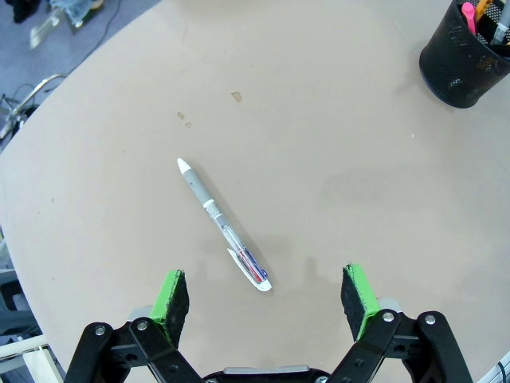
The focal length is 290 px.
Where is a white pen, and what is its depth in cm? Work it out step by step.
Pixel: (223, 225)
Opposite edges: (177, 163), (267, 291)
Size in pixels = sqrt((267 - 177)**2 + (291 - 163)**2) = 156 px
Actual size ~ 13.8 cm
Depth = focal length * actual size / size in pixels = 290 * 13.8 / 156 = 25.7 cm
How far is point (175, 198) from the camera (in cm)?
26.0
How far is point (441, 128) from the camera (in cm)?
23.1
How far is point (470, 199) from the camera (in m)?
0.220
